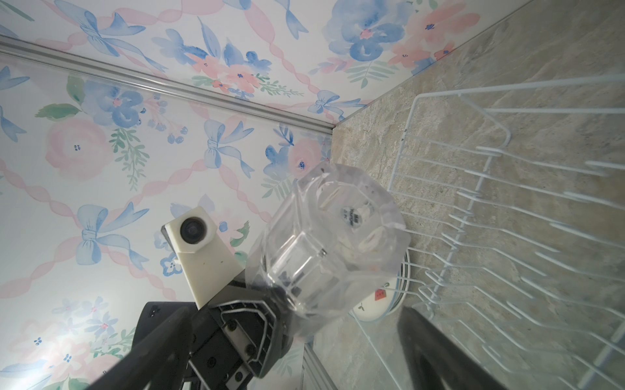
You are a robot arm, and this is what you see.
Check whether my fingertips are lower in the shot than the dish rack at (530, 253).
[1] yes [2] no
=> 1
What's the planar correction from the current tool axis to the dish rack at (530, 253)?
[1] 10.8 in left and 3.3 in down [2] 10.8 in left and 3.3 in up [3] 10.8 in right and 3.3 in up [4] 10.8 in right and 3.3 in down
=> 4
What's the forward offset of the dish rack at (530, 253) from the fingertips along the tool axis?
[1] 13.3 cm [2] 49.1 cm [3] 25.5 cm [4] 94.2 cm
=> 1
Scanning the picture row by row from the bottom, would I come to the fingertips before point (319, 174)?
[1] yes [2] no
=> 1
